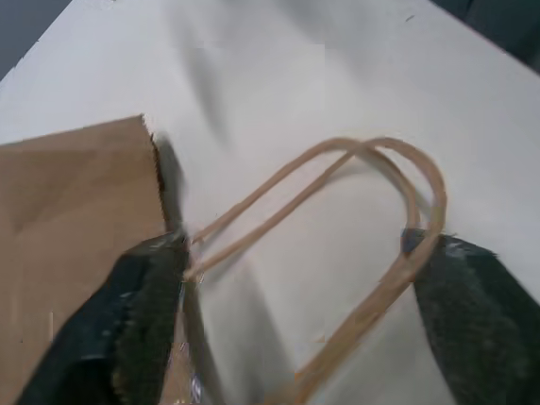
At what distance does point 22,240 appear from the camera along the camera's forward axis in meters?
0.158

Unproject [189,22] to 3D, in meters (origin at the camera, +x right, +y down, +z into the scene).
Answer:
(-0.057, -0.127, 0.262)

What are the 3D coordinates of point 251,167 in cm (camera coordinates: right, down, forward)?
(-0.8, -1.5, 15.6)

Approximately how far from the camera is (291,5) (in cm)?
19.9

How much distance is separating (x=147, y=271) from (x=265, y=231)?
0.219 feet

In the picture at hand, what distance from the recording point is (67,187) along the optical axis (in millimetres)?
169

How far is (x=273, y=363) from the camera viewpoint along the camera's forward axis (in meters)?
0.111

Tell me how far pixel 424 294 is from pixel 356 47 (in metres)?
0.109

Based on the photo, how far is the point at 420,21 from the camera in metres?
0.144

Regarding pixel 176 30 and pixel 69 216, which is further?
pixel 176 30

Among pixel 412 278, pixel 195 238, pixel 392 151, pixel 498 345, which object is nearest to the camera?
pixel 498 345

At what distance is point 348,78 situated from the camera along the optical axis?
0.483 ft

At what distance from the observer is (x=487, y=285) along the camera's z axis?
6.8cm

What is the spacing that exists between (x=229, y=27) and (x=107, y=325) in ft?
0.681

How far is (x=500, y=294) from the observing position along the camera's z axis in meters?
0.066

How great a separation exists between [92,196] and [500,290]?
161 millimetres

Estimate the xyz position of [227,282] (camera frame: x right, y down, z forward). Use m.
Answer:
(-0.015, 0.029, 0.136)

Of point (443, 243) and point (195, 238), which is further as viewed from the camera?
point (195, 238)

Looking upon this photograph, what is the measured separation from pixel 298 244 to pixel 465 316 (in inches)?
2.41

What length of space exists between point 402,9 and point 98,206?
0.155 meters

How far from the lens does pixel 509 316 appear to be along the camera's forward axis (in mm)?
62

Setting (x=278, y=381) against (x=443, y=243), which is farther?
(x=278, y=381)

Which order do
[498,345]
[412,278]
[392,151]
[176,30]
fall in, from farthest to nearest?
[176,30] → [392,151] → [412,278] → [498,345]
